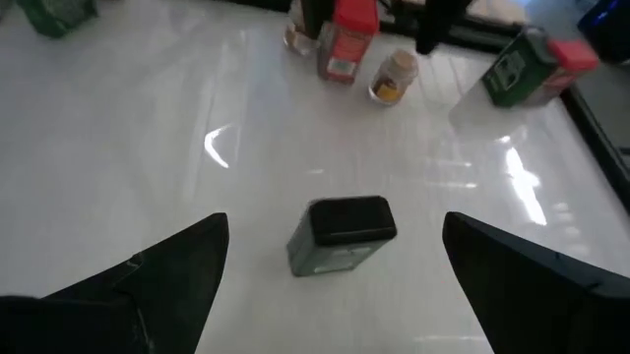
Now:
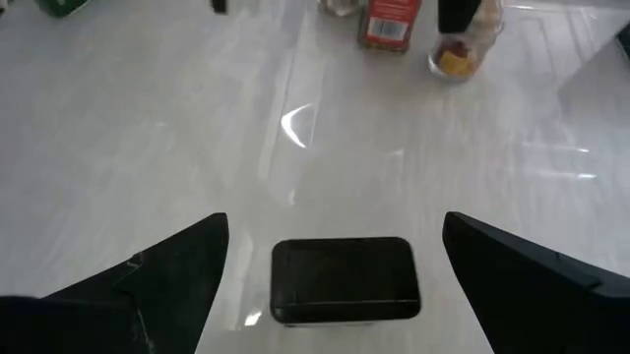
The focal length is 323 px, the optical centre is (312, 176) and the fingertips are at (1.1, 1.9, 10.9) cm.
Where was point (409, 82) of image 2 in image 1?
[353, 106]
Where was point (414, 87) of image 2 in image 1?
[357, 110]
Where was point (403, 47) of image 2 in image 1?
[351, 81]
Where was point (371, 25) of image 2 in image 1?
[331, 63]
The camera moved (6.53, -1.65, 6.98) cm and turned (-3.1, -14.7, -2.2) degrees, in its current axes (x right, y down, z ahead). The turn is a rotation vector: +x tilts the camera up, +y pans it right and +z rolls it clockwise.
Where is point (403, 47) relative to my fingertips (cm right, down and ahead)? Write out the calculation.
Same point in image 1: (351, 81)
Lens distortion: small
With the camera's turn undone = (351, 81) rotated by (3.1, 14.7, 2.2) degrees = (446, 58)
Disparity in x = 446 - 403 = 43 px
Pixels from centre = 446 - 312 = 134 px
Depth = (focal length * move right - pixels from centre * move ahead) / disparity = (323 * 6.53 - 134 * 6.98) / 43 = (2109.19 - 935.32) / 43 = 1173.87 / 43 = 27.3 cm
Right of the camera = (x - centre x) * depth / focal length = (403 - 312) * 27.3 / 323 = 7.7 cm
Down from the camera = (y - centre y) * depth / focal length = (47 - 176) * 27.3 / 323 = -10.9 cm
Offset = (right, down, depth) - fingertips = (7.7, -10.9, 27.3) - (1.1, 1.9, 10.9) = (6.6, -12.8, 16.4) cm
Is that point where the fingertips would close? no
